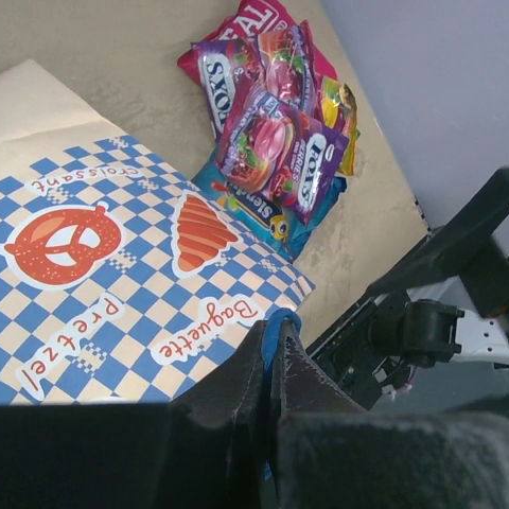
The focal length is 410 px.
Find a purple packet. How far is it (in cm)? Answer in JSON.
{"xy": [278, 153], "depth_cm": 46.9}
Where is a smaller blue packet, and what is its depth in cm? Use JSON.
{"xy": [274, 223], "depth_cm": 52.2}
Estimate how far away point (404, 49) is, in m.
0.698
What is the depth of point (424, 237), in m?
0.790
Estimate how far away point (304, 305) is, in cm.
59.5
